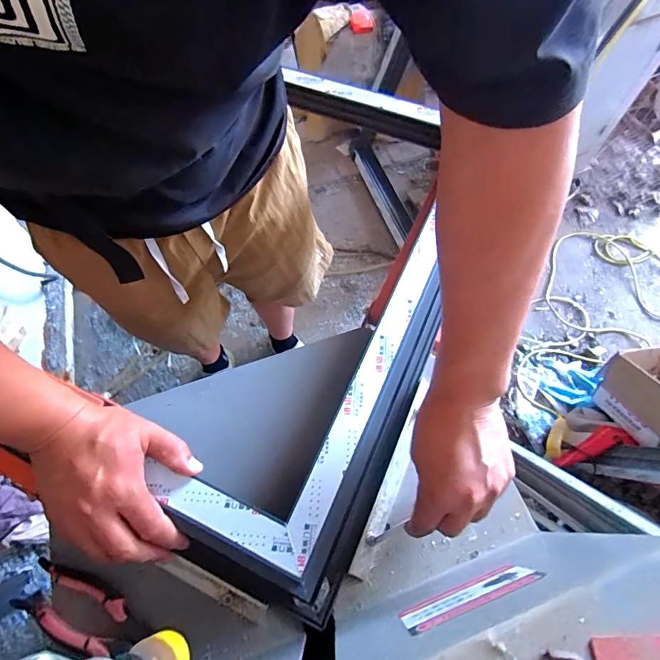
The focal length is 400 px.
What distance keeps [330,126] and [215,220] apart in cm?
142.1

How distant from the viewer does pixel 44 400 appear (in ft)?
1.13

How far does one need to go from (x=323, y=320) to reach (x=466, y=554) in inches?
41.75

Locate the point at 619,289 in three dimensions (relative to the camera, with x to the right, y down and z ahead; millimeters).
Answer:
(1081, -150, 1487)

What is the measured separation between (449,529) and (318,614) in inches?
6.20

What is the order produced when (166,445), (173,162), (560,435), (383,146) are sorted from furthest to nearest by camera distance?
1. (383,146)
2. (560,435)
3. (166,445)
4. (173,162)

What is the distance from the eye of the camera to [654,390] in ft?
3.52

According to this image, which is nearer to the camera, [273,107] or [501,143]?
[501,143]

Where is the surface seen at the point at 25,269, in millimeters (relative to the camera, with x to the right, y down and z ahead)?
(-926, -183, 1208)

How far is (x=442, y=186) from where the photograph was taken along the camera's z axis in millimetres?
315

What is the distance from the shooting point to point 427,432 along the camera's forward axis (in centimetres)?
37.1

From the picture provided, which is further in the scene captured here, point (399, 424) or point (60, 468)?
point (399, 424)

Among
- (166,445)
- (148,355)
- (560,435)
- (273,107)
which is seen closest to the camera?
(166,445)

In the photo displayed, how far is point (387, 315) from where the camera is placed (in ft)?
1.58

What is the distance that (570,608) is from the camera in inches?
9.17

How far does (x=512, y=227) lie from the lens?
27.9 centimetres

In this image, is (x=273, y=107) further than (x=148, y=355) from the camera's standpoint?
No

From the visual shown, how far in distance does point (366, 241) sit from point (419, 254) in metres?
1.09

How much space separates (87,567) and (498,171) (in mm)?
522

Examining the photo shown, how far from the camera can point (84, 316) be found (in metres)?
1.42

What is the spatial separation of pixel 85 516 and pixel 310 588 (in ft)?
0.69

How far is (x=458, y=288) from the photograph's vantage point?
0.33 m

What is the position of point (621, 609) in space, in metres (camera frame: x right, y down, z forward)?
(0.169, 0.162, 0.231)
